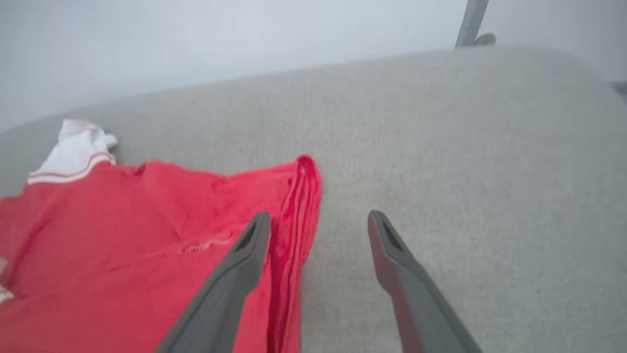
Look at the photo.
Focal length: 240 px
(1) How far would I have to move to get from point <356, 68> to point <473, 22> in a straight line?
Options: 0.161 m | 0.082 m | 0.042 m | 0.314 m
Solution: 0.314 m
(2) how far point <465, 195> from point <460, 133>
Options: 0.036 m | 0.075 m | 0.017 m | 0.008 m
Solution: 0.075 m
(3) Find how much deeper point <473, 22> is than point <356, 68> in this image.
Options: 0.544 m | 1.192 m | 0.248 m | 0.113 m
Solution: 0.113 m
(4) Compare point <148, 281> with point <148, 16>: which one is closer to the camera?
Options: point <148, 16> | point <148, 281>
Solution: point <148, 281>
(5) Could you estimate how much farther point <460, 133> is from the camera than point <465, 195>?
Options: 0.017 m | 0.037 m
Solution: 0.037 m
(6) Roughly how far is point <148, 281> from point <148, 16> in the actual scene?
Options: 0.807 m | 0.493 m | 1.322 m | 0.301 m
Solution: 0.493 m
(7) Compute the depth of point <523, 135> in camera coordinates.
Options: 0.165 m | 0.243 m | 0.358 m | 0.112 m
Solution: 0.243 m
